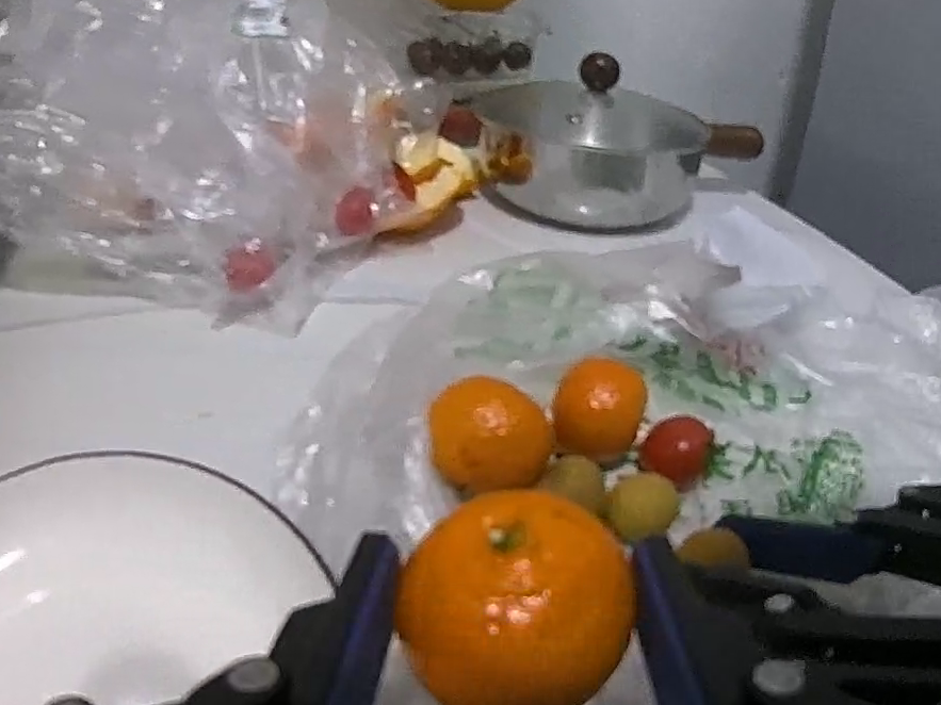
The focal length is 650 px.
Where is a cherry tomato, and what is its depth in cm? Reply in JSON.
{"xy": [677, 445], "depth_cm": 23.3}
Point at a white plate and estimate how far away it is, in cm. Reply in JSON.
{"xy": [115, 579], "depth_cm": 17.8}
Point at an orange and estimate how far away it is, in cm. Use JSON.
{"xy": [517, 589], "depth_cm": 10.2}
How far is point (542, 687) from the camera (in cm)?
10.0
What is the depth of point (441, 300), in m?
0.237
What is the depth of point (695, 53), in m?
0.718
